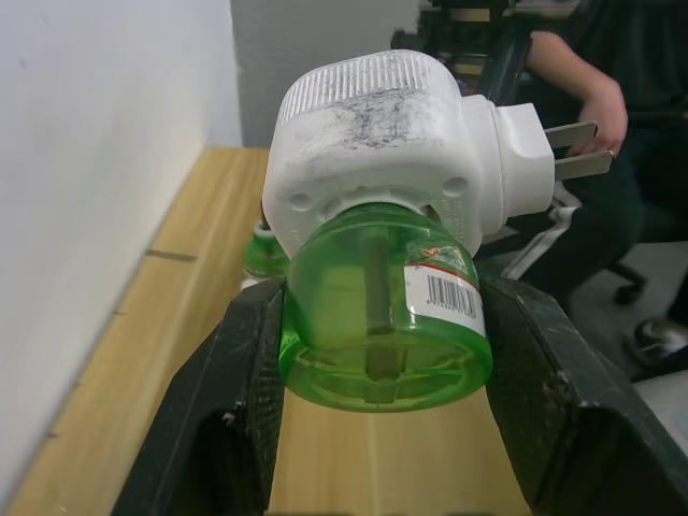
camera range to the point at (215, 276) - 14.1 inches
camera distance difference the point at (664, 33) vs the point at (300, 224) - 28.6 inches
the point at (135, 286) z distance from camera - 13.6 inches
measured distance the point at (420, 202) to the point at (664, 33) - 40.7 inches
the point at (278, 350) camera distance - 3.1 inches
